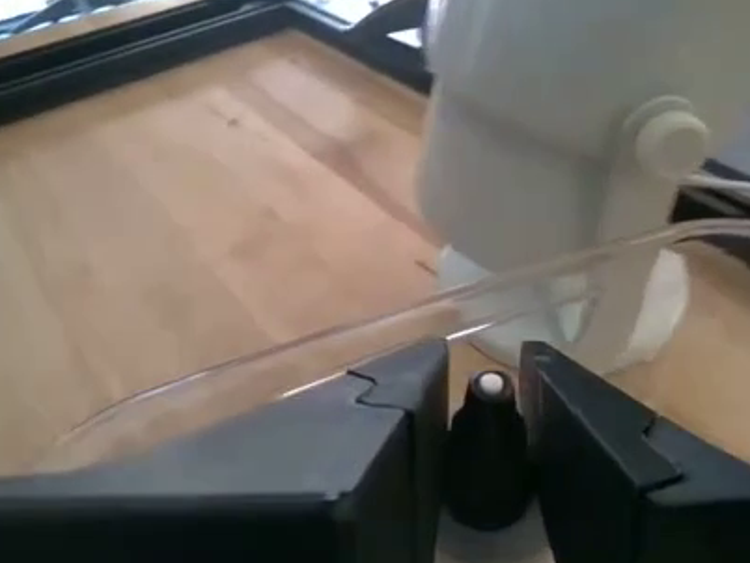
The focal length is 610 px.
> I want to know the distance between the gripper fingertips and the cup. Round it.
9 centimetres
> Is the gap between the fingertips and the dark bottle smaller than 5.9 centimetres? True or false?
True
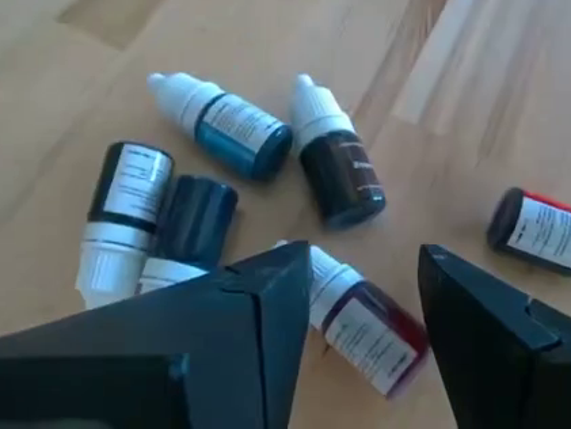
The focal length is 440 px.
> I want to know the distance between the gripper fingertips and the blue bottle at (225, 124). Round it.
6 centimetres
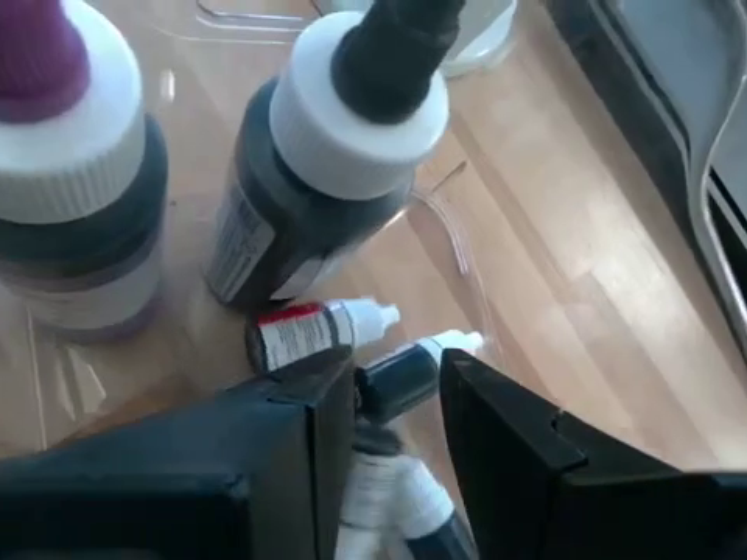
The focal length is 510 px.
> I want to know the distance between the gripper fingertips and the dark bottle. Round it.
5 centimetres
